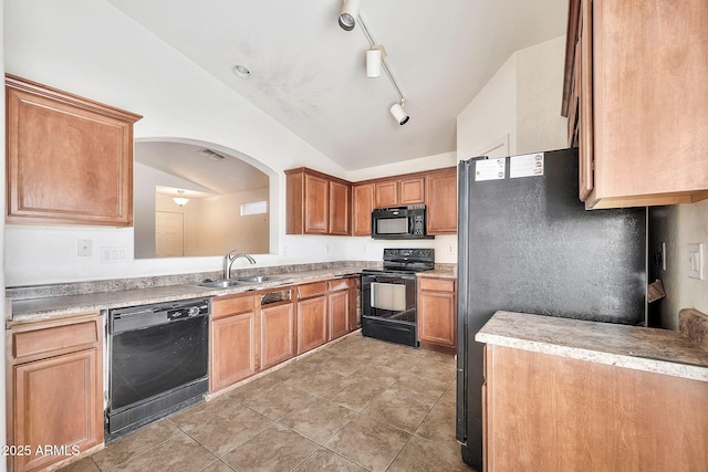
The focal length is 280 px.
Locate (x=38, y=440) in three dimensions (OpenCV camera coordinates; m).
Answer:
(-1.69, 1.09, 1.50)

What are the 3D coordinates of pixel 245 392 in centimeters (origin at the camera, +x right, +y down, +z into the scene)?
(-93, 134, 239)

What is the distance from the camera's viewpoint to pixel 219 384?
2316 millimetres

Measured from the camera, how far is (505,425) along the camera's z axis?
107 centimetres

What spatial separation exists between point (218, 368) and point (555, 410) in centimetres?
231

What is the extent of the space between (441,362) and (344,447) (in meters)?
1.58

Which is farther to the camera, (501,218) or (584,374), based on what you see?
(501,218)

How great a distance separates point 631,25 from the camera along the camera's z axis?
822mm

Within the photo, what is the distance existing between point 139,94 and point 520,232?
3.12 metres

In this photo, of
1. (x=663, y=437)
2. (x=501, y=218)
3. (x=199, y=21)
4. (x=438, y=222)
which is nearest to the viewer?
(x=663, y=437)

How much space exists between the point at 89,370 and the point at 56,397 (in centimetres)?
16

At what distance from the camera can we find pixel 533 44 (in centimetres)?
233

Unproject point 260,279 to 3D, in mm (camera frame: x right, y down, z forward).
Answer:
(-1019, 470, 3064)

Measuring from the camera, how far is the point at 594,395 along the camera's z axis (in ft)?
3.03

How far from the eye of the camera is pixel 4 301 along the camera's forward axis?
1.43 metres

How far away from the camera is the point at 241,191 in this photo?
684 centimetres

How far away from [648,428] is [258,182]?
6.38 meters

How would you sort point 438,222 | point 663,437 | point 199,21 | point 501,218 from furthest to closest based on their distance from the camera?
point 438,222 > point 199,21 > point 501,218 > point 663,437

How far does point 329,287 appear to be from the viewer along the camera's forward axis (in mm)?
3449

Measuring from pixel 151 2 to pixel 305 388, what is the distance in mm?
3475

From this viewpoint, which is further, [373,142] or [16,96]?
[373,142]

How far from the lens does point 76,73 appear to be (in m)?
2.11

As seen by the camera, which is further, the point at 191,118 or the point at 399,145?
the point at 399,145
